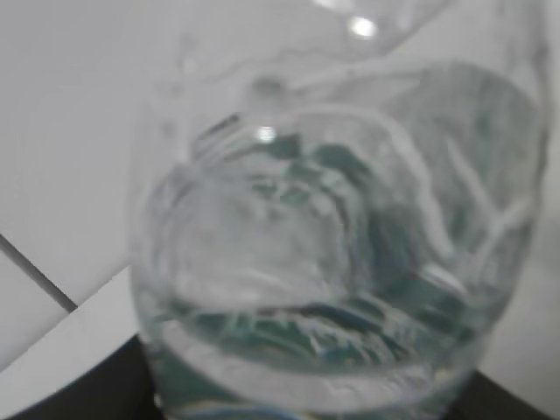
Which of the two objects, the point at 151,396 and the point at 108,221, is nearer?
the point at 151,396

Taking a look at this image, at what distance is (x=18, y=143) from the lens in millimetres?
312

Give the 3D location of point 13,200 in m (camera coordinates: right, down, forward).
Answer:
(-0.199, 0.004, 0.325)

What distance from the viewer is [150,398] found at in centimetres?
7.6

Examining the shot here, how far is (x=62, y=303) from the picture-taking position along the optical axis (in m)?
0.374

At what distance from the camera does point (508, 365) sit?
202mm

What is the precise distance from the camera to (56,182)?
33.2cm

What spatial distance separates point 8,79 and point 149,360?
290 millimetres

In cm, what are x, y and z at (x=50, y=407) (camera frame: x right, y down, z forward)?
(-3.5, 3.3, 6.7)

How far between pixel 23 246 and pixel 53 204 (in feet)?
0.132

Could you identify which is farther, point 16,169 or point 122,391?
point 16,169

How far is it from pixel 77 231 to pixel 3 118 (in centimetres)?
10.1

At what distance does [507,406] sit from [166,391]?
0.061 metres

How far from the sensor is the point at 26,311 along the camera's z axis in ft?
1.185

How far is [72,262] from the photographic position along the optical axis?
361mm

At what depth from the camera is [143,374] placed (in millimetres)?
77
